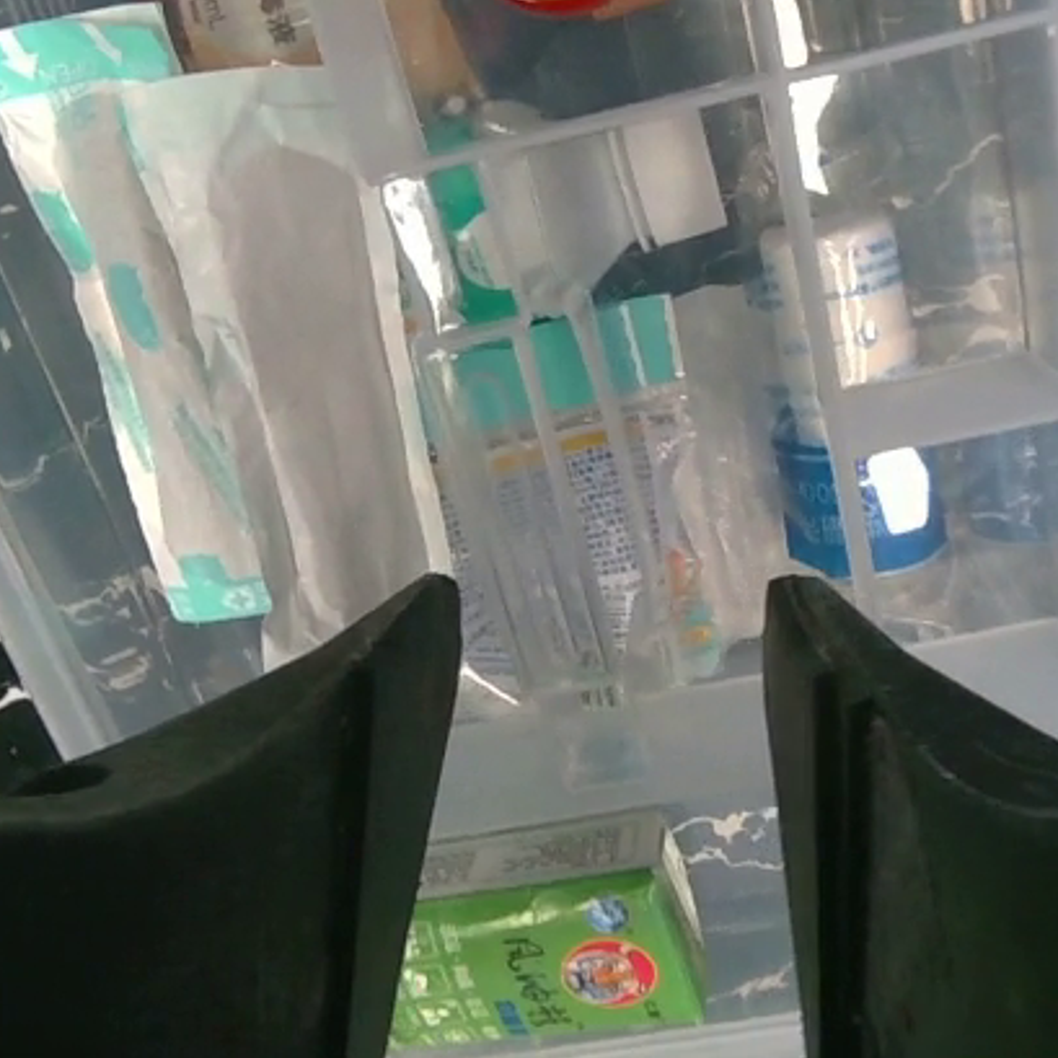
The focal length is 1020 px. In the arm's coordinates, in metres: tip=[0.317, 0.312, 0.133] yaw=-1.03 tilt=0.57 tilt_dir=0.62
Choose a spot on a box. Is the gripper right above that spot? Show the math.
Box: at (557, 929)
Spot straight below the gripper: (640, 433)
Offset right in the image ≈ -0.009 m
Offset up in the image ≈ -0.053 m
Image right, in the arm's axes = (cos(yaw), sin(yaw)) = (cos(-1.03), sin(-1.03)) = (0.515, -0.857)
Image up, in the arm's axes = (-sin(yaw), cos(yaw)) = (0.857, 0.515)
Move = offset right × image right + offset up × image up = -0.009 × (0.515, -0.857) + (-0.053) × (0.857, 0.515) = (-0.050, -0.020) m
New position = tip + move = (0.317, 0.312) + (-0.050, -0.020) = (0.267, 0.292) m
Length of the move = √((-0.050)² + (-0.020)²) = 0.054 m
Lined up (within 0.02 m)? 0.054 ≥ 0.02, so no
